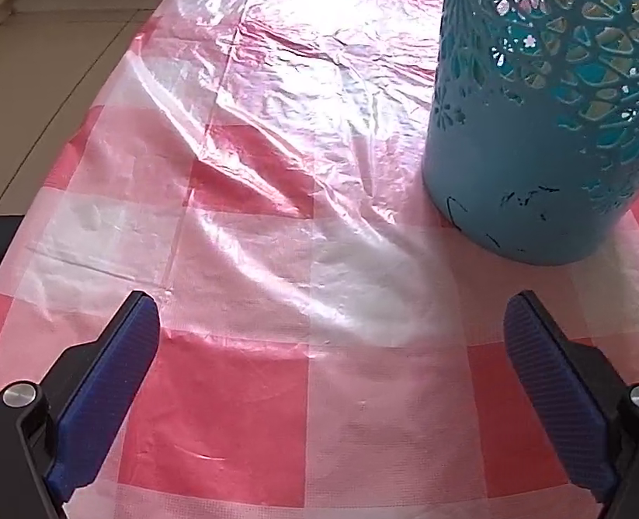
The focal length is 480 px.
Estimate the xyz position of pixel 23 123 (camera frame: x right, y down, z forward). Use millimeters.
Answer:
(-630, -258, 840)

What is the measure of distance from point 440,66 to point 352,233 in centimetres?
7.5

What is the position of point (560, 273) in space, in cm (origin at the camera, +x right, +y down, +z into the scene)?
(10.2, 1.0, 18.5)

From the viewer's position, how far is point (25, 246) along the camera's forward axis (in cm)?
16.7

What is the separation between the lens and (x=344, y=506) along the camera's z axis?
0.128 m

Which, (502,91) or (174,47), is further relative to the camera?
(174,47)

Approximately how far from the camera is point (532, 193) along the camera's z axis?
0.158 metres

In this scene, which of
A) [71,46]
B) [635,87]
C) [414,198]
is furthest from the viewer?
[71,46]

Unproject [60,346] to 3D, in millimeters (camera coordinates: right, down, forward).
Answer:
(-88, 34, 146)

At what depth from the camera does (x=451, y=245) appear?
0.628 feet

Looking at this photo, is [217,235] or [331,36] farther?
[331,36]

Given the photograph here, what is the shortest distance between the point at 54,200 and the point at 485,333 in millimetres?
183

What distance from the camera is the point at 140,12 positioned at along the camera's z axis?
1127 mm

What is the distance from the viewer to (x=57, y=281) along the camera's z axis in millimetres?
161

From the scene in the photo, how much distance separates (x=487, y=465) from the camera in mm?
136

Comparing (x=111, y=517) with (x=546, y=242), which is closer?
(x=111, y=517)

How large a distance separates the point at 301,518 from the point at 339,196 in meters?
0.130

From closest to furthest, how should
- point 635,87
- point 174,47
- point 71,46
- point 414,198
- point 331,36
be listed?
point 635,87, point 414,198, point 174,47, point 331,36, point 71,46

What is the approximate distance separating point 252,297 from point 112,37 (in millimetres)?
1162

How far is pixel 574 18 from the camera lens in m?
0.103

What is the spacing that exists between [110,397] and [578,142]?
147 millimetres

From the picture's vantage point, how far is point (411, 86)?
0.259m

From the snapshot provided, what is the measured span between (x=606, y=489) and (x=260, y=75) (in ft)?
0.816
